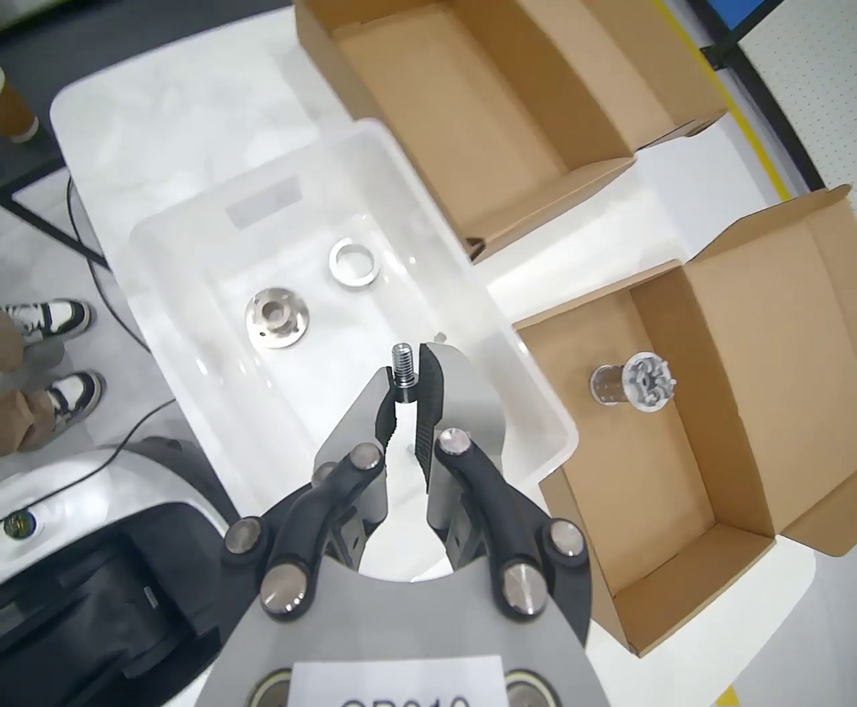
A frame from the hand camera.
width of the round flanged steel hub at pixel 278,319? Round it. 6cm
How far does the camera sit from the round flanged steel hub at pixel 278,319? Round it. 30cm
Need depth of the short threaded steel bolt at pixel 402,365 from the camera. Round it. 11cm
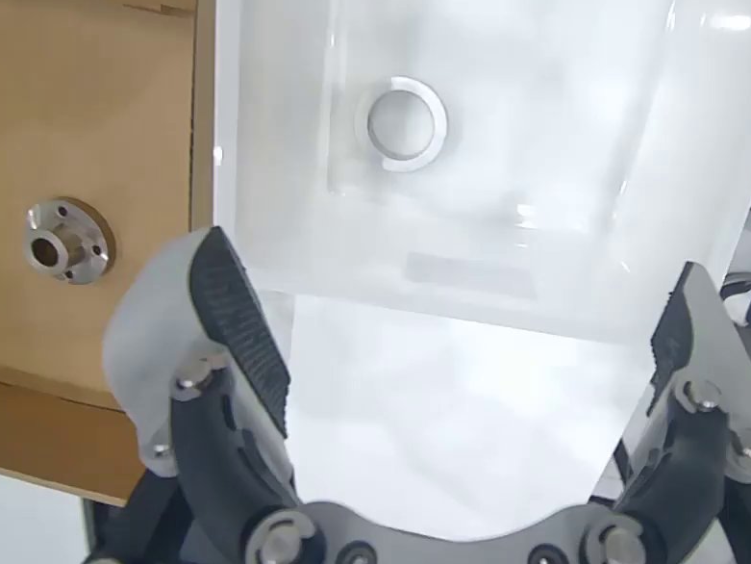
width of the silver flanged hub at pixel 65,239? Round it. 6cm
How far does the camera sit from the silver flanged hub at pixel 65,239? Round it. 27cm
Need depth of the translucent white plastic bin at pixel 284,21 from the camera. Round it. 23cm
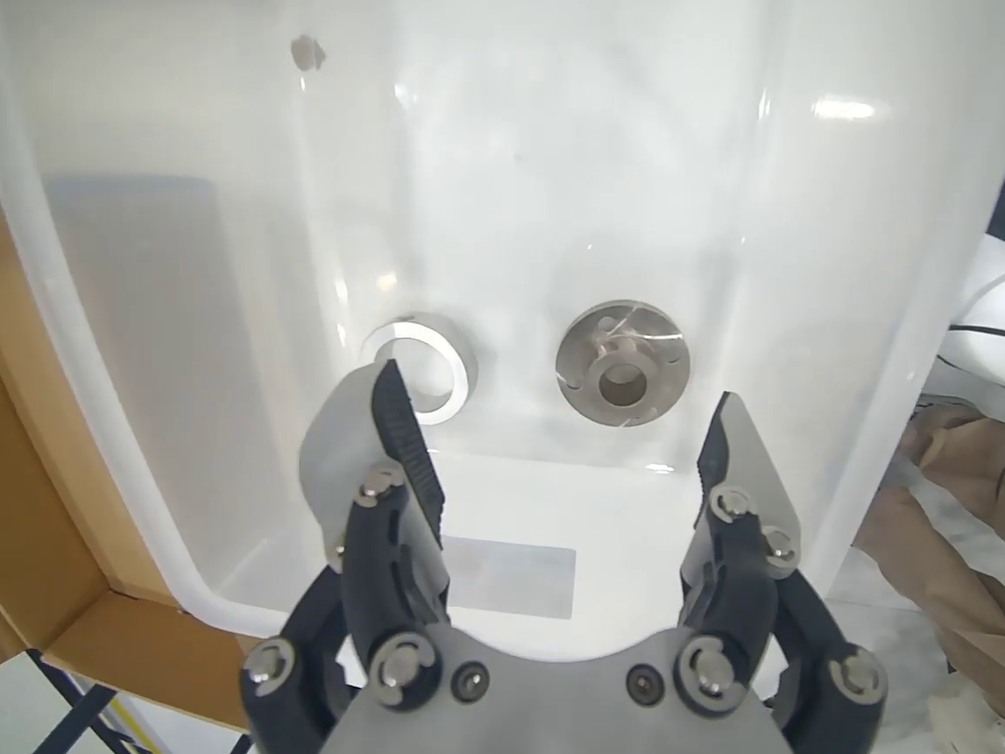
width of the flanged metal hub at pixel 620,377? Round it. 6cm
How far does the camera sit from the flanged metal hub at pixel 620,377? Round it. 18cm
